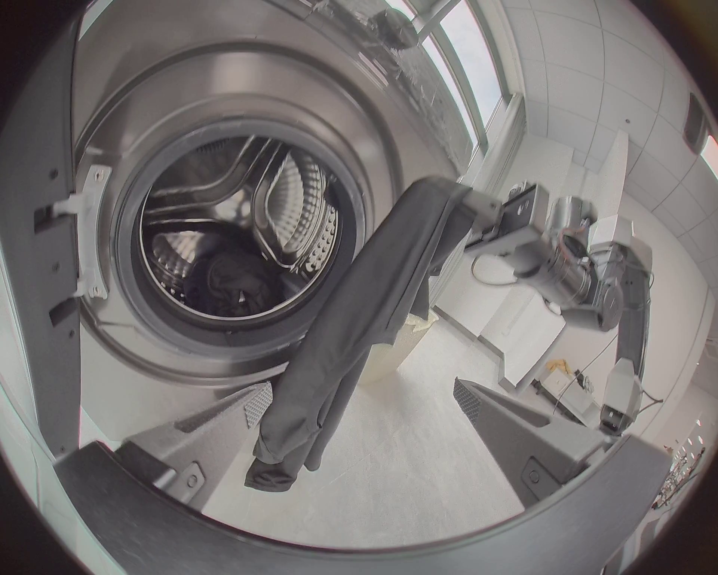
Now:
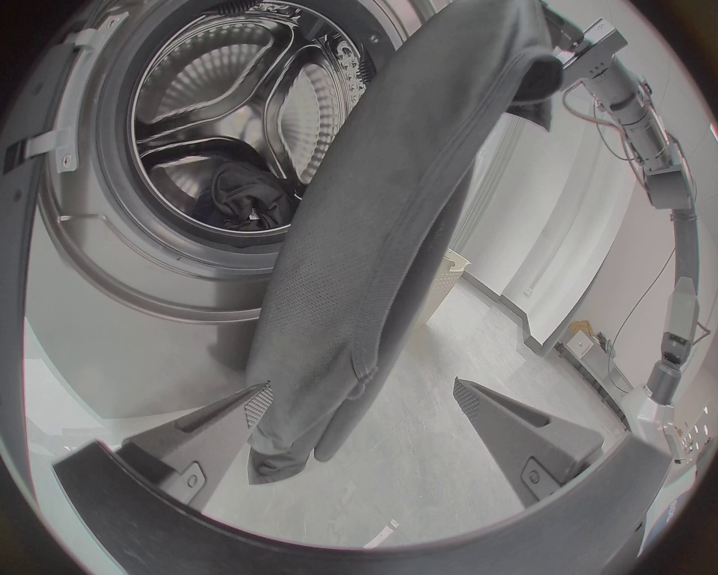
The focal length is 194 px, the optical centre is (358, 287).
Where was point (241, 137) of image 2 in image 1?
[232, 218]
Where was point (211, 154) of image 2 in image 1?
[206, 231]
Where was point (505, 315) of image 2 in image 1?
[483, 354]
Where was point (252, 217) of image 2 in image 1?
[240, 299]
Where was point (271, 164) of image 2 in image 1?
[258, 239]
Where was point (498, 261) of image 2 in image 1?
[477, 303]
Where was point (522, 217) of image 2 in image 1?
[500, 261]
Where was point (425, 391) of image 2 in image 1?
[386, 435]
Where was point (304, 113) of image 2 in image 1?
[290, 194]
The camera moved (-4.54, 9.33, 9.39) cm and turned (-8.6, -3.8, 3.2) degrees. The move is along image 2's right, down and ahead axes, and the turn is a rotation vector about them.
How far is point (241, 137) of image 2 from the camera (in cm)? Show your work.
Match in image 1: (232, 218)
Lens distortion: too large to triangulate
Depth by eye ≈ 28.7 cm
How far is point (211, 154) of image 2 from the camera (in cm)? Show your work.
Match in image 1: (206, 231)
Lens distortion: too large to triangulate
Depth by eye ≈ 27.8 cm
